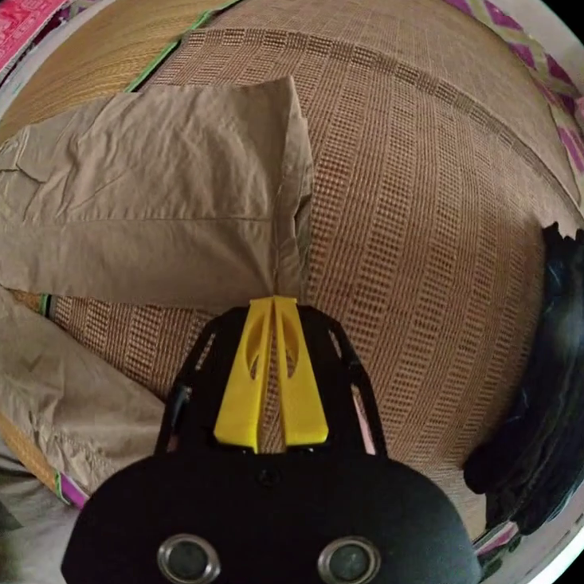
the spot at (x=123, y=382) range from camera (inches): 8.9
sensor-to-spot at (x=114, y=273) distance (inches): 8.9
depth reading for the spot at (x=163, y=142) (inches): 9.1
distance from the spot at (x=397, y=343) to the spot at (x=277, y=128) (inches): 11.5
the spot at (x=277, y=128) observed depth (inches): 9.4
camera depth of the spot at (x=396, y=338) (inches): 9.4
